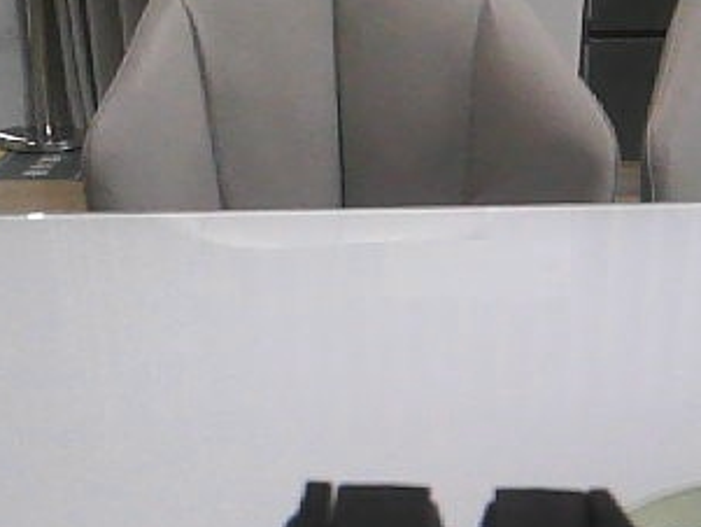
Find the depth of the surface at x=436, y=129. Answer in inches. 44.3 in
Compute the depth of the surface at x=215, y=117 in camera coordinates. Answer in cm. 110.1 cm
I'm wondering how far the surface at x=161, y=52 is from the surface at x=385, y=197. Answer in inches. 9.9 in
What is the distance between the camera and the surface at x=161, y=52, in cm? 106.9 cm
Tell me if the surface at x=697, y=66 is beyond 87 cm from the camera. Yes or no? yes
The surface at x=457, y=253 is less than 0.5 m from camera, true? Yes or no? no
